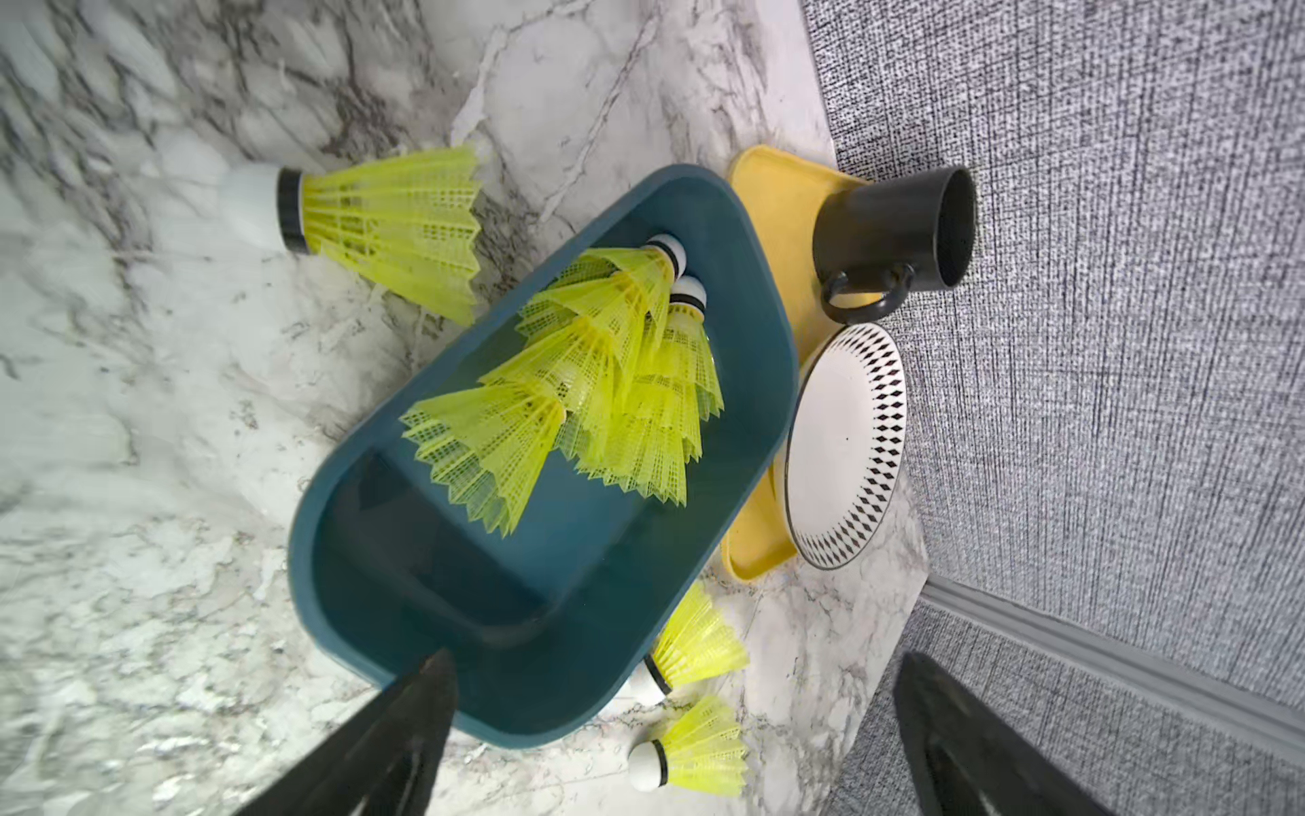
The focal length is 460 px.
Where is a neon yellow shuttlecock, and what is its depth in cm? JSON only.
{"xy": [695, 757], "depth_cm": 32.2}
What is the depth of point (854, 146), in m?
0.411
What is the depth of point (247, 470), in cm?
17.1
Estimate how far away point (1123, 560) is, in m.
0.516
